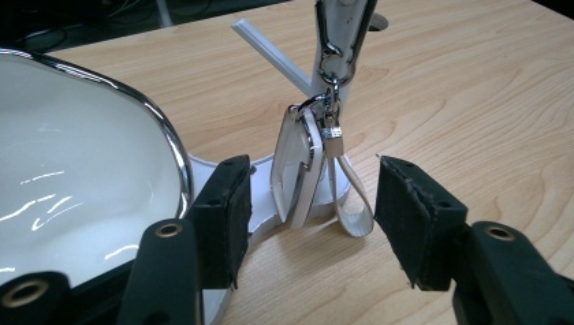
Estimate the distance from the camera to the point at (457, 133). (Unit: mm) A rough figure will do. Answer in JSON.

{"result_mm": 255}

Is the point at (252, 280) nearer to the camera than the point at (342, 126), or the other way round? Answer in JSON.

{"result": "point at (252, 280)"}

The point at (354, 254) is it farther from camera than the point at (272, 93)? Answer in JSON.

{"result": false}

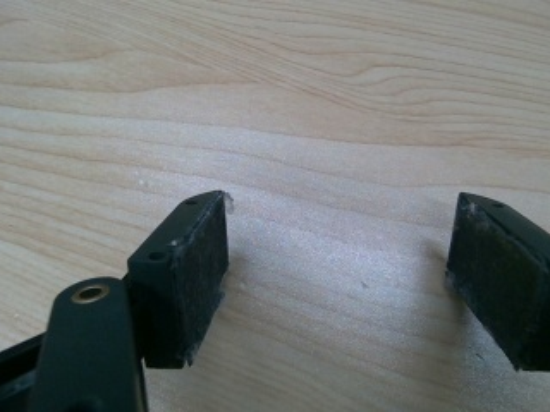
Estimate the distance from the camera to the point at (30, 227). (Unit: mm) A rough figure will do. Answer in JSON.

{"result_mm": 118}

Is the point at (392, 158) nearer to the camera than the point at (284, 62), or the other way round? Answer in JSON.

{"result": "point at (392, 158)"}

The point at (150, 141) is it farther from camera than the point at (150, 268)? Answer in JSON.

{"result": true}

